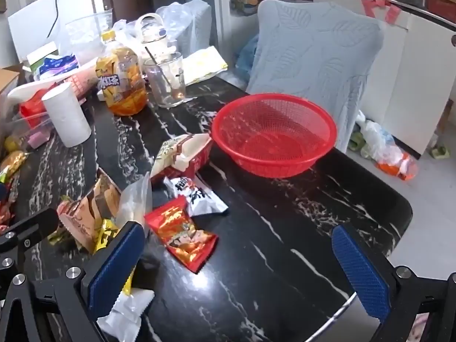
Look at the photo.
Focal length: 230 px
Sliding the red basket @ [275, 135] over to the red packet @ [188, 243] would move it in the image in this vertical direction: down.
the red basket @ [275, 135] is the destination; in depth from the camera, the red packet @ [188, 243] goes farther
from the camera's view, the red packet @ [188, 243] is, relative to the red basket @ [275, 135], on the left.
